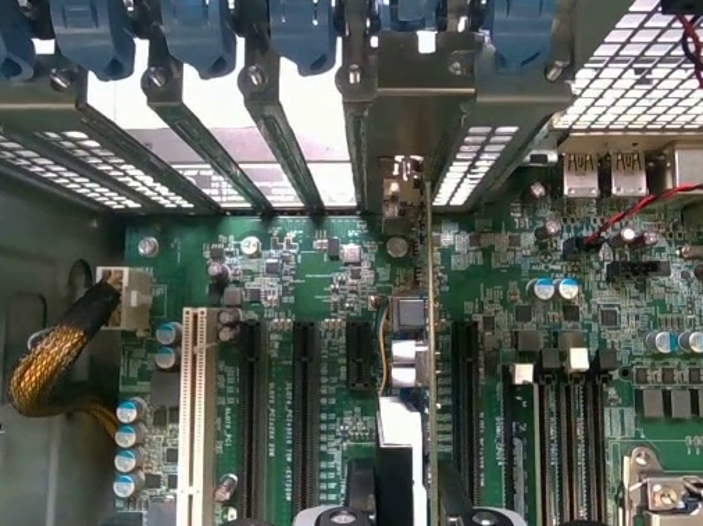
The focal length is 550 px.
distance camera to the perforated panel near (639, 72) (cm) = 14.3
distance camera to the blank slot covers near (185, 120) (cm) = 12.5
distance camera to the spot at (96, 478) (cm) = 20.9
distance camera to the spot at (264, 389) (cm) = 21.4
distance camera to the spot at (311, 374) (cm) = 21.4
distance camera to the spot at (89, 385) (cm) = 20.3
